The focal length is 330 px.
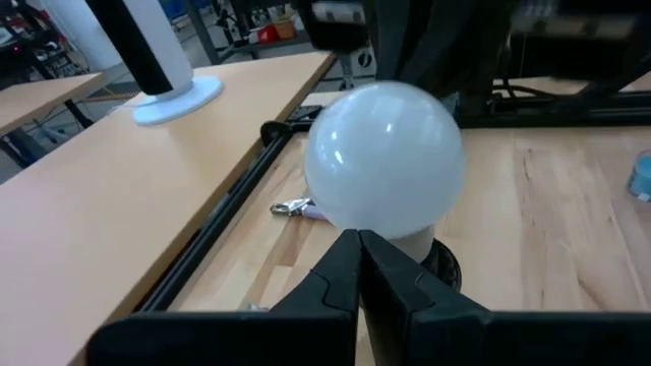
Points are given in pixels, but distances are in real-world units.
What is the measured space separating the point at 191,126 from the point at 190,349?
937 mm

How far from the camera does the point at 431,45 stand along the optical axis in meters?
0.161

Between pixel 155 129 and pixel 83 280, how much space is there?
532mm

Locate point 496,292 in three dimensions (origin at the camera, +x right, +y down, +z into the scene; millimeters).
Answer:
(181, 114, 351)

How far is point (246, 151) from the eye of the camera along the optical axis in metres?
0.700

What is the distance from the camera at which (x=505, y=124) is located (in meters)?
0.556

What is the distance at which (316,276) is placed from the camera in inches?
2.81

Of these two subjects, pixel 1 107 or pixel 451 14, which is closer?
pixel 451 14

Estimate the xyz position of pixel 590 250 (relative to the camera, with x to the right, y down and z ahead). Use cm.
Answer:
(28.9, 7.1, 36.0)

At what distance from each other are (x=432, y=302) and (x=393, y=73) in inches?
5.20

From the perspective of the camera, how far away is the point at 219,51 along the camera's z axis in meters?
2.939

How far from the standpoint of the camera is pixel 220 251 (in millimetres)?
501

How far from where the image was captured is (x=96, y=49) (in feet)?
11.866

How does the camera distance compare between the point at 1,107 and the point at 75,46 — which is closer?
the point at 1,107

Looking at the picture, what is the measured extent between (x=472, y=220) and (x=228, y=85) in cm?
89.8

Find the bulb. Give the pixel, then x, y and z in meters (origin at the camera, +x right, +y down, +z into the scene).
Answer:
[386, 168], at (0.020, -0.006, 0.113)

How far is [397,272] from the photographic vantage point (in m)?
0.073

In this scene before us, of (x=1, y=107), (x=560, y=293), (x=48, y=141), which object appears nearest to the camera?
(x=560, y=293)
